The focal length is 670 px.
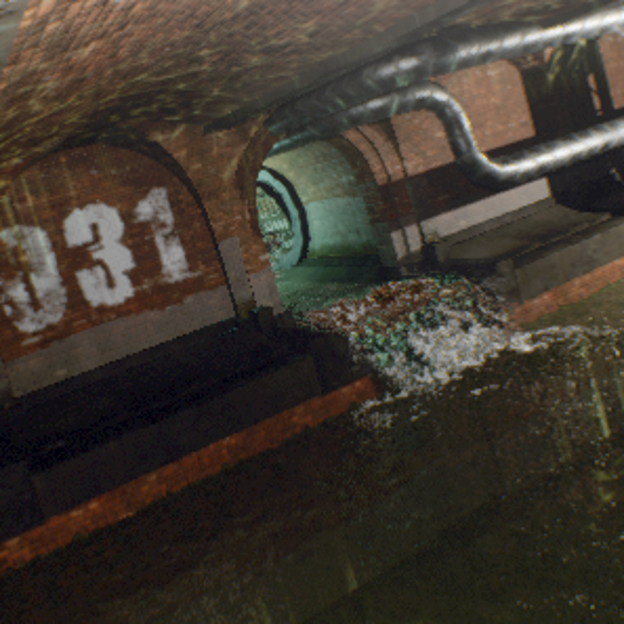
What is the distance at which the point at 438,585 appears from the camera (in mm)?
13104

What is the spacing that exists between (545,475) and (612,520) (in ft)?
4.46

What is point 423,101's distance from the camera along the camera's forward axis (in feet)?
42.1

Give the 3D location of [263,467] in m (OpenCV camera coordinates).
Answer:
(-0.90, 2.59, 11.77)

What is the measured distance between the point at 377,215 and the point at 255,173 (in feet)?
11.3

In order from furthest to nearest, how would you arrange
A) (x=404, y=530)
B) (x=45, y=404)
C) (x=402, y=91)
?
1. (x=404, y=530)
2. (x=402, y=91)
3. (x=45, y=404)

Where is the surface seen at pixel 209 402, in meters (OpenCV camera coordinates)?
(-1.75, 1.44, 11.11)

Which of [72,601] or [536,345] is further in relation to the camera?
[536,345]

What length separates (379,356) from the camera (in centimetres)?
1279

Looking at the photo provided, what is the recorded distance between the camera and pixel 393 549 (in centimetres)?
1326

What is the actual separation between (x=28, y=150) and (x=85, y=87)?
3690 mm

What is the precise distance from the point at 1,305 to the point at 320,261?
1039 centimetres

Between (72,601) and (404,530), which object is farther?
(404,530)

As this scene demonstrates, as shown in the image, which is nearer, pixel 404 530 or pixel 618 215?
pixel 404 530

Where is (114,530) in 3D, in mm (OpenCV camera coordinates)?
(-3021, 3242, 10168)

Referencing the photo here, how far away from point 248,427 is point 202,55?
648 centimetres

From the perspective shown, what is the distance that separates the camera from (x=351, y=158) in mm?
15682

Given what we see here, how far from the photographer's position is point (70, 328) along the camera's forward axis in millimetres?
12056

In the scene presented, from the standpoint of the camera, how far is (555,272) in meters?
15.1

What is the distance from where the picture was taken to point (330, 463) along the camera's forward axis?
12467 mm

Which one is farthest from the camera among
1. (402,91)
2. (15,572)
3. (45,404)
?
(402,91)

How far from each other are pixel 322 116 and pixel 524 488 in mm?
8528

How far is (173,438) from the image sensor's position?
1082 centimetres
